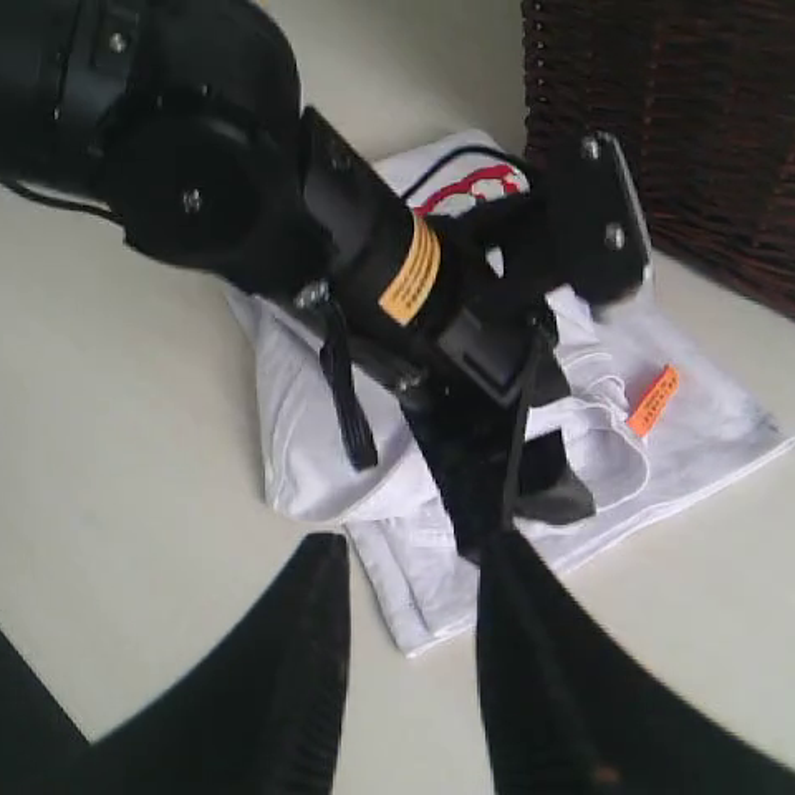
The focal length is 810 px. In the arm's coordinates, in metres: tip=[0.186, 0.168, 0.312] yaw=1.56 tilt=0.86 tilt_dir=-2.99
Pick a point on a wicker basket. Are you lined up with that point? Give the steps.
Wicker basket: pixel (780, 125)
Spot straight below the gripper: (522, 742)
Offset right in the picture: about 0.153 m
Offset up in the picture: about 0.286 m
Picture right, in the arm's axes = (cos(yaw), sin(yaw)) = (cos(1.56), sin(1.56)) = (0.011, 1.000)
Picture up, in the arm's axes = (-sin(yaw), cos(yaw)) = (-1.000, 0.011)
Move = offset right * picture right + offset up * picture up = 0.153 * (0.011, 1.000) + 0.286 * (-1.000, 0.011) = (-0.284, 0.156) m
New position = tip + move = (0.186, 0.168) + (-0.284, 0.156) = (-0.098, 0.324) m
Distance to move = sqrt((-0.284)^2 + 0.156^2) = 0.324 m
Lined up (within 0.02 m)? 0.324 >= 0.02, so no
